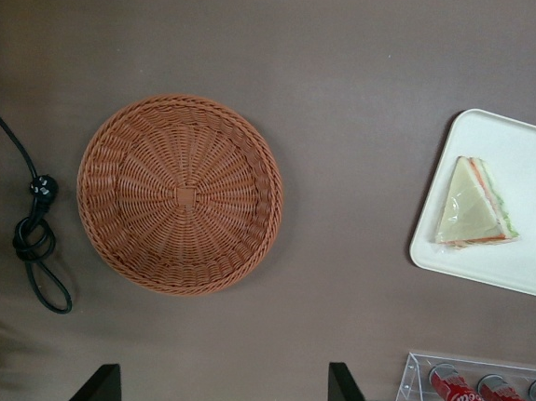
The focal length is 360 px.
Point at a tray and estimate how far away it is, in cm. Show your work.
Pixel: (529, 157)
Edges: (488, 283), (527, 124)
Size in pixels = √((527 − 488)² + (283 − 124)²) = 164 px
Actual size ≈ 26.7 cm
Distance from the camera = focal length × actual size ÷ size in pixels = 360 × 26.7 ÷ 164 = 58.6 cm
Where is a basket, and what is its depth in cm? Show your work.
Pixel: (181, 197)
Edges: (77, 194), (281, 194)
Size in pixels = 281 − 77 = 204 px
Actual size ≈ 29.5 cm
Distance from the camera = focal length × actual size ÷ size in pixels = 360 × 29.5 ÷ 204 = 52.1 cm
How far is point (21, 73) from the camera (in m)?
0.532
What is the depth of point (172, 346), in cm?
62.6
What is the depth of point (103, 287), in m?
0.601
